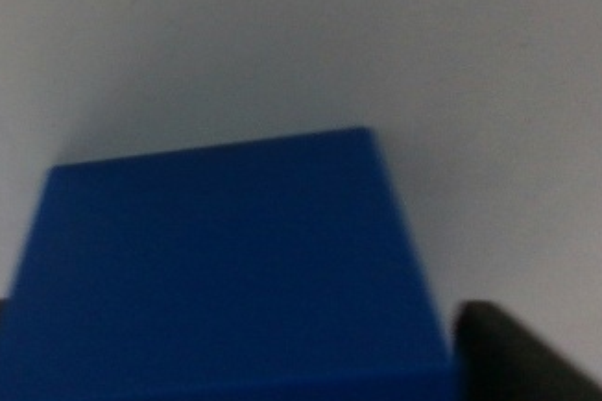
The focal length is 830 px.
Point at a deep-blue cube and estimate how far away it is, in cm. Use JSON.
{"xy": [220, 344], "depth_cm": 8.7}
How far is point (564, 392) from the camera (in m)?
0.09
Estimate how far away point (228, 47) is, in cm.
12.0
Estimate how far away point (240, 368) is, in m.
0.08
